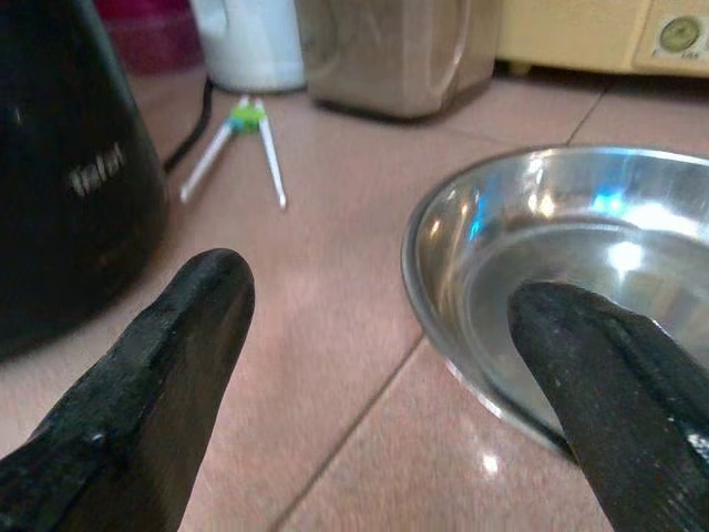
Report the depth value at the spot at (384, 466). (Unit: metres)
0.130 m.
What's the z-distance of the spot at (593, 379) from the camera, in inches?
2.9 in.
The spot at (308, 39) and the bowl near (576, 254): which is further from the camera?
The spot at (308, 39).
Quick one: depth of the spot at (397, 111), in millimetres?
281 mm.
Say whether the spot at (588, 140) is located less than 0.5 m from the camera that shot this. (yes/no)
Yes.
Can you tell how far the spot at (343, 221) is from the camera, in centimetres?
22.3 cm.
